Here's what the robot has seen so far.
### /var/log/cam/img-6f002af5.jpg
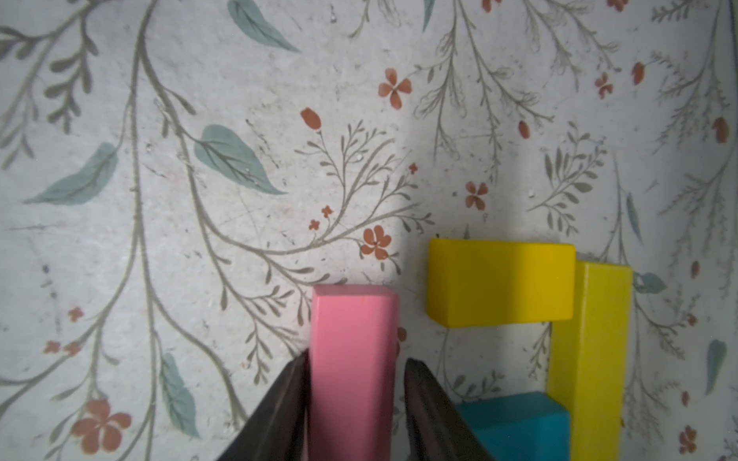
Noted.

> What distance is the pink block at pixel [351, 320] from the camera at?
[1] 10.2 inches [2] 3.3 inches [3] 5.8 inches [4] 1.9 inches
2
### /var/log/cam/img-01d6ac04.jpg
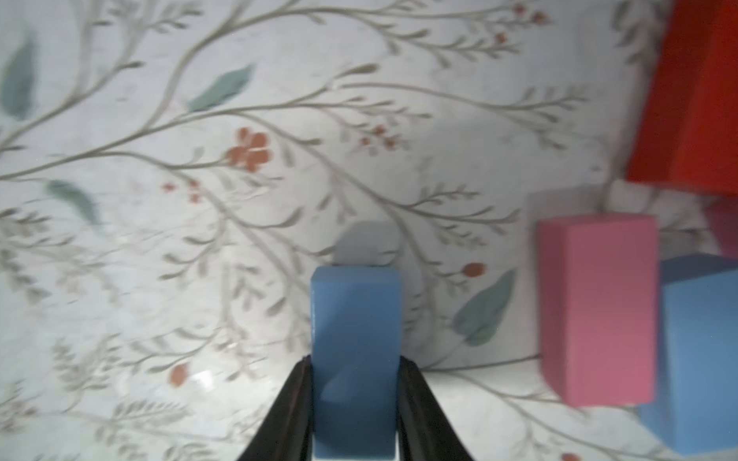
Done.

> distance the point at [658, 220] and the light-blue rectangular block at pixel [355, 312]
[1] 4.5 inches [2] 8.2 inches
1
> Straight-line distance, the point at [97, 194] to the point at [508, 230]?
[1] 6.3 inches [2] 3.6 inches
1
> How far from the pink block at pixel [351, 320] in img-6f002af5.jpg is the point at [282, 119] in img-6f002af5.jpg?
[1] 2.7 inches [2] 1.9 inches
1
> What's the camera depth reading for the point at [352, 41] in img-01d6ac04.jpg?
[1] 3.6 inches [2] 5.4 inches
1
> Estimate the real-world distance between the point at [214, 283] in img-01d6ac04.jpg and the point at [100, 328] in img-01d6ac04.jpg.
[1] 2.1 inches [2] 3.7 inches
1
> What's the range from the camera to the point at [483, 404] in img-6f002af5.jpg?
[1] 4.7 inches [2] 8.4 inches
1
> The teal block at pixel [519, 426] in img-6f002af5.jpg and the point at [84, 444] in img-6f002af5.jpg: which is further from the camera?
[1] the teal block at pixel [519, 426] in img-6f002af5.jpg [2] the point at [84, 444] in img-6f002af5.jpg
1
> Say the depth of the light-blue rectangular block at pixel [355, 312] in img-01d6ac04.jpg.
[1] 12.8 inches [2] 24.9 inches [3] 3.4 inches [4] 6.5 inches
3
